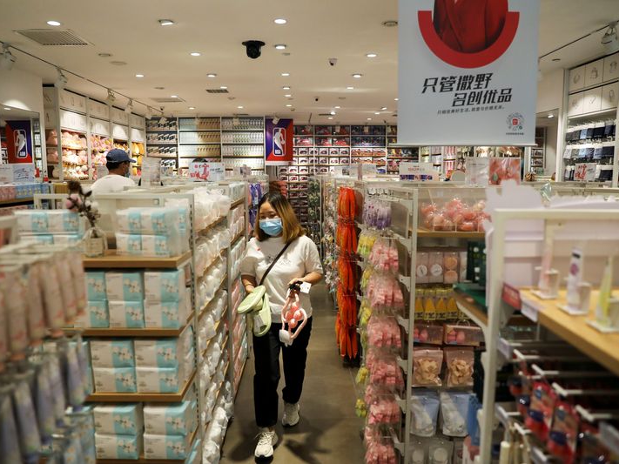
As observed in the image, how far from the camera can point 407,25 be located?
8.35 feet

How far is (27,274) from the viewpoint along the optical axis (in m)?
1.27

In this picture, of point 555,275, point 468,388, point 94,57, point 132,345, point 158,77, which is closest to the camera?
point 555,275

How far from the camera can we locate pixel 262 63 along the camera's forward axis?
7.98 meters

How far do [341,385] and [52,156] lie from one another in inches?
325

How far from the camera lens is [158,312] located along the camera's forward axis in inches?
88.5

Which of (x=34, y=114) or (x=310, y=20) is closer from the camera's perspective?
(x=310, y=20)

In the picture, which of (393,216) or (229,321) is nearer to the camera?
(393,216)

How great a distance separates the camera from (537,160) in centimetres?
1228

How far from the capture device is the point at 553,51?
23.7 feet

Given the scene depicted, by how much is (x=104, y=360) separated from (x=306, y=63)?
675cm

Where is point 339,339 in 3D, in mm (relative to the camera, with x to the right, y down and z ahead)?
(327, 1153, 5046)

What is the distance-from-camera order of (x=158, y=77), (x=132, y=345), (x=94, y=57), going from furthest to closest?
(x=158, y=77), (x=94, y=57), (x=132, y=345)

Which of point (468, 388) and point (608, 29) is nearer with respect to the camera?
point (468, 388)

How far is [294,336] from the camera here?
10.7 feet

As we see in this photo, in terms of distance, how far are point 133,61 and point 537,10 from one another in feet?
22.7

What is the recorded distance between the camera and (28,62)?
26.1 feet

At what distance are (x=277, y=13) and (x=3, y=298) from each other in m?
5.13

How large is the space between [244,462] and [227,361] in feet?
2.90

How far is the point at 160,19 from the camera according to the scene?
572 centimetres

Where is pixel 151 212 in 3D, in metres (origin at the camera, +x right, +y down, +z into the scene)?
(-0.74, -0.09, 2.24)

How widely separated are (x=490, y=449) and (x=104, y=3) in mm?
5578

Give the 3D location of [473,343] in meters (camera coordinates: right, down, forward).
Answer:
(1.05, 0.72, 3.02)
